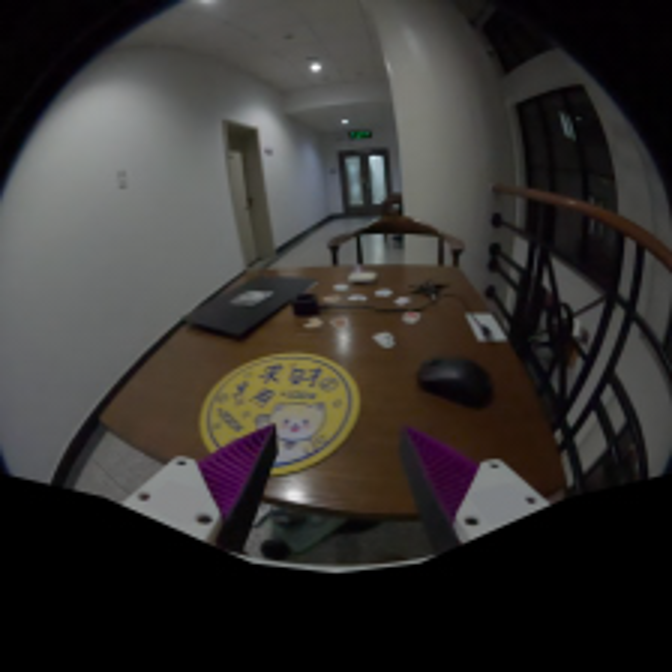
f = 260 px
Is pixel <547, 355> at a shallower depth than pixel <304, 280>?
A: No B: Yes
A: No
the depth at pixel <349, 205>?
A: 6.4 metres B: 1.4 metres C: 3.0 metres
A: 6.4 metres
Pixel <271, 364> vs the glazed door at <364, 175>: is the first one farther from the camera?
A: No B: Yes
A: No
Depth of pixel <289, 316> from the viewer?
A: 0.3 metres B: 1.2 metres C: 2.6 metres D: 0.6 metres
D: 0.6 metres
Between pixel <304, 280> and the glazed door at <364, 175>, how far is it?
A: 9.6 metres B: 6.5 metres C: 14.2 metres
B: 6.5 metres
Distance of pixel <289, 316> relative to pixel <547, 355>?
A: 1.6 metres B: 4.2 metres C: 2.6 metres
C: 2.6 metres
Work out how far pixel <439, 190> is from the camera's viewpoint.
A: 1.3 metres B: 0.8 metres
A: 1.3 metres
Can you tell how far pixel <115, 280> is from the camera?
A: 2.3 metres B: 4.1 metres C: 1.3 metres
C: 1.3 metres
